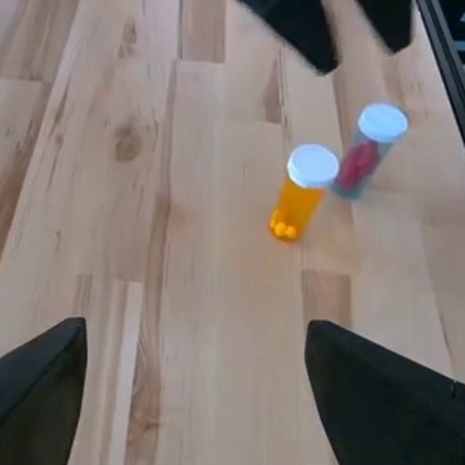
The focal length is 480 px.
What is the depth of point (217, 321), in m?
0.277
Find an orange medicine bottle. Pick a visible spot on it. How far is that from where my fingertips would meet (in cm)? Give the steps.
Where the fingertips would meet: pixel (207, 343), depth: about 11.0 cm
Orange medicine bottle: pixel (312, 161), depth: about 26.2 cm
Forward = object depth - fingertip depth = 26.2 - 11.0 = 15.2 cm
Right of the fingertips: about 7.2 cm
Down from the fingertips: about -7.3 cm
Straight-line distance = sqrt(forward^2 + right^2 + down^2) = sqrt(15.2^2 + 7.2^2 + (-7.3)^2) = 18.3 cm
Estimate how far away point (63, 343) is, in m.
0.089
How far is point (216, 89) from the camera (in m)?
0.378
